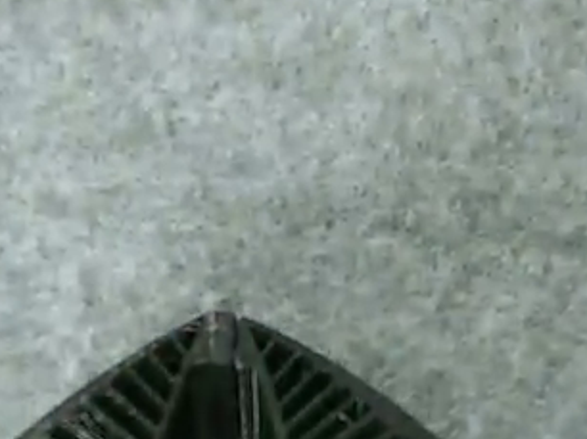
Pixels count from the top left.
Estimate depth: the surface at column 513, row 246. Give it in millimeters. 126 millimetres
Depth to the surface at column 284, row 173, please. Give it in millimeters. 124 millimetres
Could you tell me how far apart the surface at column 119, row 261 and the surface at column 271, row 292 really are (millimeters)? 22 millimetres
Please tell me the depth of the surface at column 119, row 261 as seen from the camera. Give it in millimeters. 123 millimetres
